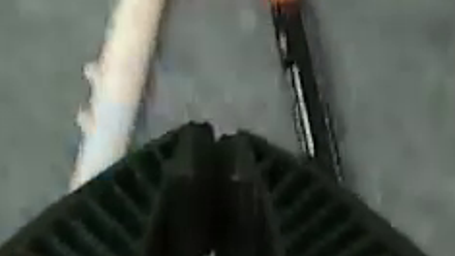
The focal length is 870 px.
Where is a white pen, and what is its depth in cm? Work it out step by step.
Location: (119, 76)
Edge pixels: (108, 19), (157, 31)
Size in the image = √((157 - 108)² + (31 - 19)²) = 50 px
Actual size ≈ 1.4 cm
Distance = focal length · actual size / size in the image = 870 · 1.4 / 50 = 24.4 cm
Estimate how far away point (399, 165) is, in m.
0.25
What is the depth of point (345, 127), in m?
0.25
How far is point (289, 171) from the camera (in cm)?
12.3
